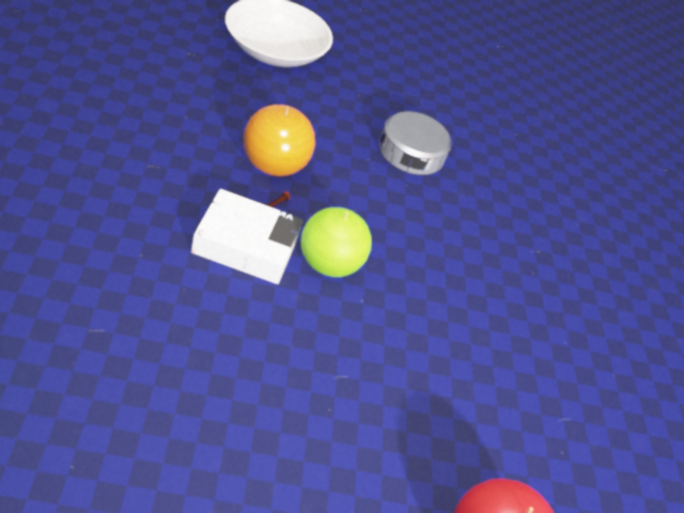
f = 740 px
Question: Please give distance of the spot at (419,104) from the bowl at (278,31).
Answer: 8.7 in

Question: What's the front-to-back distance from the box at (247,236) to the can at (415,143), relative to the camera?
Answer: 6.2 in

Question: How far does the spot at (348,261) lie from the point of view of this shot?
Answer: 28.3 in

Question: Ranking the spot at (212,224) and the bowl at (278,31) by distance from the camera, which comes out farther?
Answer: The bowl at (278,31)

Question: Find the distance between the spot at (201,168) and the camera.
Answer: 32.0 in

